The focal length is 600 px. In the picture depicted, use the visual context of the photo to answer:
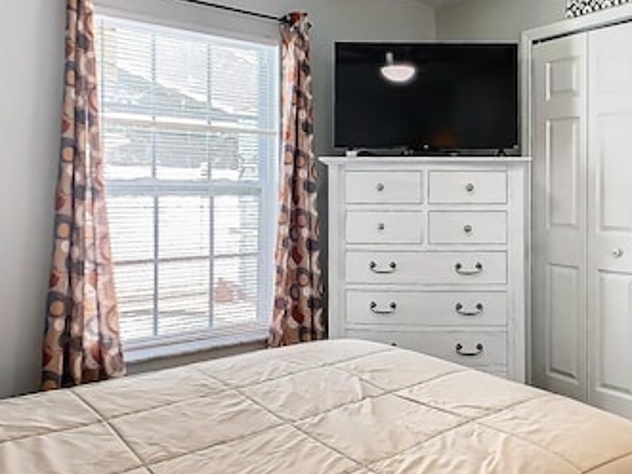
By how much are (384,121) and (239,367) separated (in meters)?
1.86

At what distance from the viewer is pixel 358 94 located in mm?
3486

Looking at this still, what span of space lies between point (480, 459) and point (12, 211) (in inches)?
92.5

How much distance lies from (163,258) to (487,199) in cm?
174

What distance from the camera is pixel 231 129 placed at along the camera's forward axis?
11.2 ft

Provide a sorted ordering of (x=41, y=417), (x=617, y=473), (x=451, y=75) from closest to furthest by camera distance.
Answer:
(x=617, y=473)
(x=41, y=417)
(x=451, y=75)

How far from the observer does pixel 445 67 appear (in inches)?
134

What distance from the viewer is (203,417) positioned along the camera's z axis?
1.73 metres

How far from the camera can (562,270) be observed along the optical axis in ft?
10.9

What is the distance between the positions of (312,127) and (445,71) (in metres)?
0.85

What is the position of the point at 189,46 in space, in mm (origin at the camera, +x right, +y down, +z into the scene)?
(-648, -1019, 3291)

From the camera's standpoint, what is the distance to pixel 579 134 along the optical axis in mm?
3152

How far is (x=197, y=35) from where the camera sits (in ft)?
10.8

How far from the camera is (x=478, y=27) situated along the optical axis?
377 cm

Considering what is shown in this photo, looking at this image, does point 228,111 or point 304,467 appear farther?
point 228,111

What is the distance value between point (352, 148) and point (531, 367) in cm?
172

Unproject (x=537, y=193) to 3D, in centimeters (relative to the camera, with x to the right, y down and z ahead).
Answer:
(134, -26, 343)

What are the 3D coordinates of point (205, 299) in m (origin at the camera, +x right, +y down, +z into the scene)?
(-0.57, 0.33, 3.41)

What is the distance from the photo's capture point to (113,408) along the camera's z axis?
1837 mm

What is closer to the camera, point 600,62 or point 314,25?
point 600,62

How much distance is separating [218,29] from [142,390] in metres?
2.07

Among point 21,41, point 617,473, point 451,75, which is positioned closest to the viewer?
point 617,473

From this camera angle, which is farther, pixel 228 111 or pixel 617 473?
pixel 228 111
